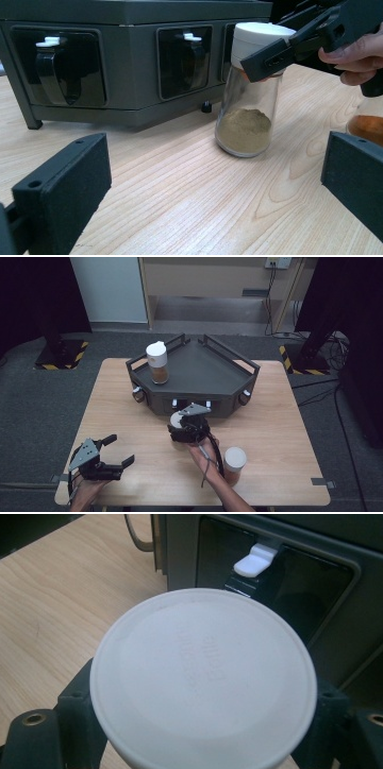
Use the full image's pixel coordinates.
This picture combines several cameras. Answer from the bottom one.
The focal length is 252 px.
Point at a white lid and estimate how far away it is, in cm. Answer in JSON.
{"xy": [203, 687], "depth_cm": 7.3}
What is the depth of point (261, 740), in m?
0.063
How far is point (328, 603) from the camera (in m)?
0.164
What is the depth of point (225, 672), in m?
0.076
